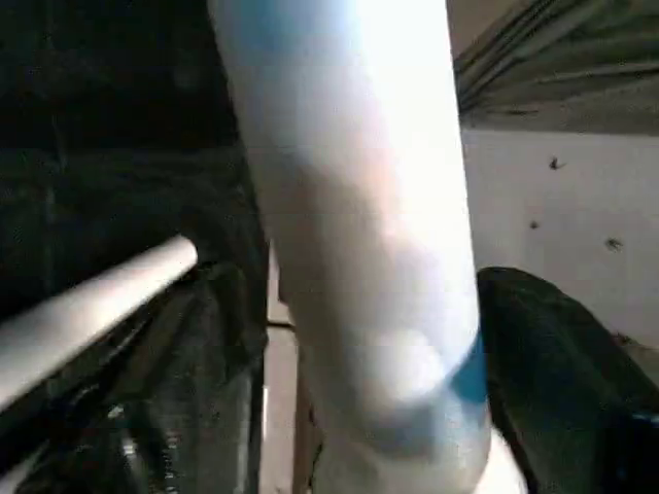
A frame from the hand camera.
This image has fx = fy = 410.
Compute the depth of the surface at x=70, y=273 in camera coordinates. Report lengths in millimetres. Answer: 241 millimetres
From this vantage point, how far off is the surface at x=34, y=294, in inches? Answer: 8.6 inches
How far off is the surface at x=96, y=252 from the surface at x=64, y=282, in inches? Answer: 1.2 inches
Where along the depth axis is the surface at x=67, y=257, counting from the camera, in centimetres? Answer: 23.9 centimetres
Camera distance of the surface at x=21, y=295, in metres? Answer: 0.210 metres
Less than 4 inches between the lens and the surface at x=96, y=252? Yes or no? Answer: No
